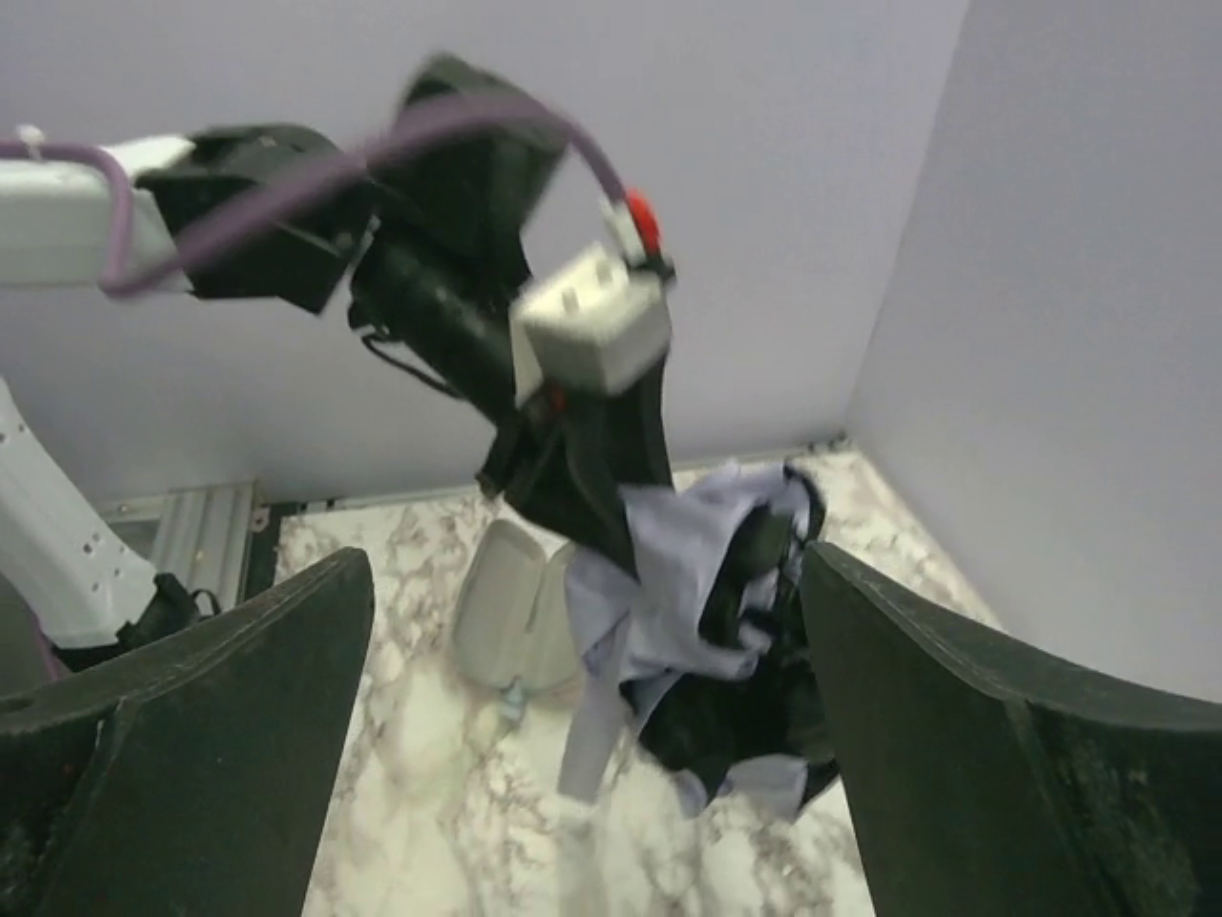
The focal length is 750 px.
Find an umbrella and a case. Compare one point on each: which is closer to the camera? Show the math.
Umbrella: pixel (711, 574), depth ≈ 30.3 cm
Case: pixel (505, 602), depth ≈ 73.6 cm
Depths: 30.3 < 73.6
Closer to the camera: umbrella
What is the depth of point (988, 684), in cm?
7.8
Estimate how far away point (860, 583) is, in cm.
11.7
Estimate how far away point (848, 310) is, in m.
0.904
